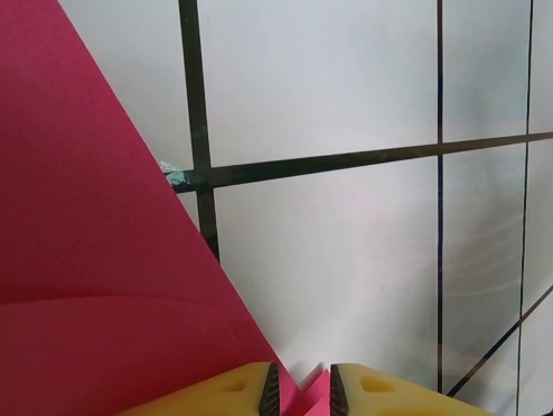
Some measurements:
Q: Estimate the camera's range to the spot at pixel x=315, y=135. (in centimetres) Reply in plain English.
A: The distance between the camera and the spot at pixel x=315, y=135 comes out to 10.7 centimetres.
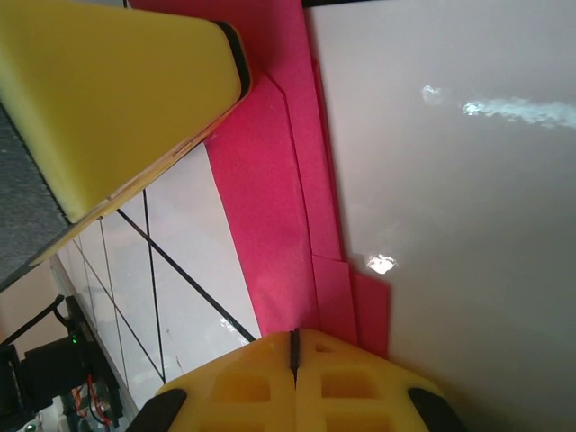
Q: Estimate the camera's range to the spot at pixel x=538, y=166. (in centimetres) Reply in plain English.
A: The distance between the camera and the spot at pixel x=538, y=166 comes out to 4.8 centimetres.
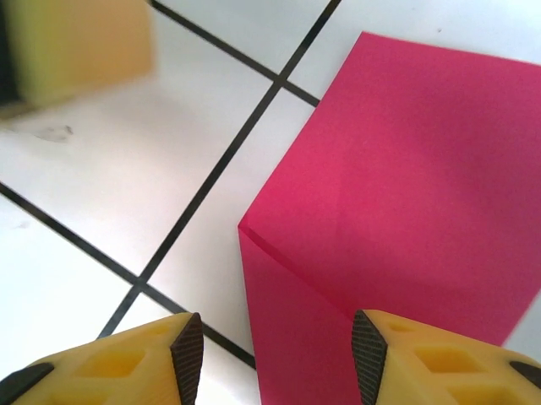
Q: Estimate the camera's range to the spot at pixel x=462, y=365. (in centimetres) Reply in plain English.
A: The distance between the camera and the spot at pixel x=462, y=365 comes out to 6.7 centimetres.
